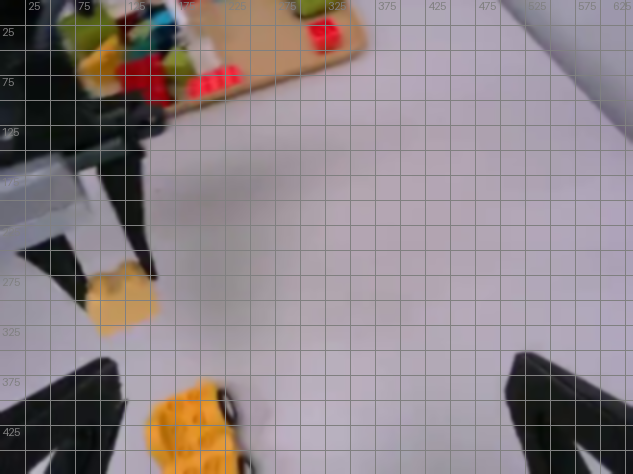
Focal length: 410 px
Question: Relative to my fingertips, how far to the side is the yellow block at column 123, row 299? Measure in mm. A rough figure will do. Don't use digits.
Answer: left by ninety-nine millimetres

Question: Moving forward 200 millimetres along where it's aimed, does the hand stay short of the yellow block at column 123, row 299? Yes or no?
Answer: no

